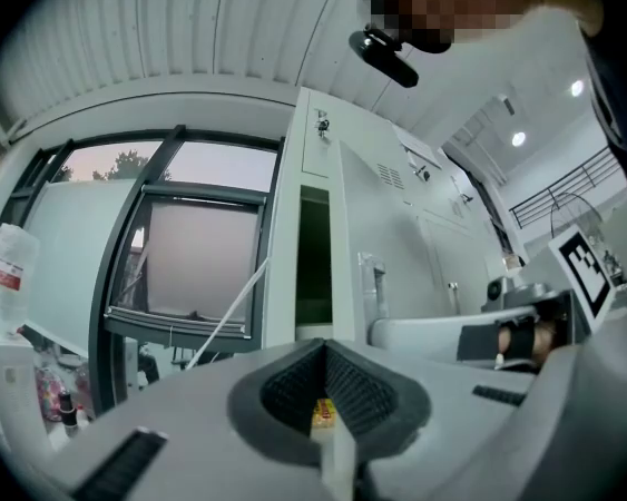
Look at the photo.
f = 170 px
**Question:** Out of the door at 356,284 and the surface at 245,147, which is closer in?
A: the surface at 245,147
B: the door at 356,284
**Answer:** B: the door at 356,284

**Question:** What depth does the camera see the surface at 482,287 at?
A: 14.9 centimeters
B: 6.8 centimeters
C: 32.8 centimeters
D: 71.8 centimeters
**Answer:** C: 32.8 centimeters

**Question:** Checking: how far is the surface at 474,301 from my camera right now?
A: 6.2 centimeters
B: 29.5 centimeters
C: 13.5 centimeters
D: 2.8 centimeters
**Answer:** B: 29.5 centimeters

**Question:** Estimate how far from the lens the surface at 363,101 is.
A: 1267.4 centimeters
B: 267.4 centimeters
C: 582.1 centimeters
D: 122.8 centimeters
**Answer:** D: 122.8 centimeters

